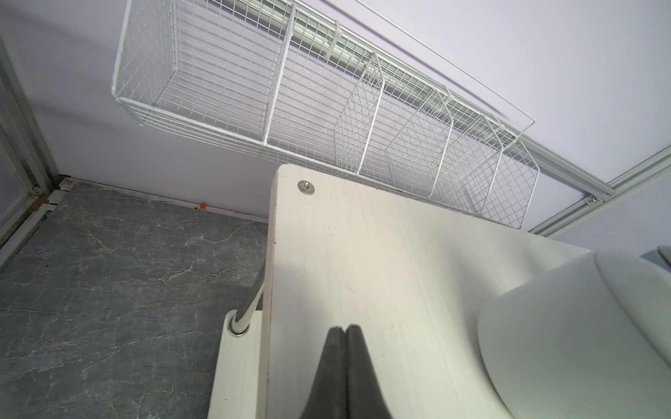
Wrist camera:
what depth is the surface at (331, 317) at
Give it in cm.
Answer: Looks like 11.4 cm.
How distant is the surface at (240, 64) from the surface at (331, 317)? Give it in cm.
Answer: Close to 35.6 cm.
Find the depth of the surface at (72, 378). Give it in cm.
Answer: I'd estimate 28.9 cm.
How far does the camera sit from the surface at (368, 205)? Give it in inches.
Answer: 7.1 in from the camera.
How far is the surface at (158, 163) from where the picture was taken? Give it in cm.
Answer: Roughly 43.8 cm.
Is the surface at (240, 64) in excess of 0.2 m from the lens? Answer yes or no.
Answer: Yes
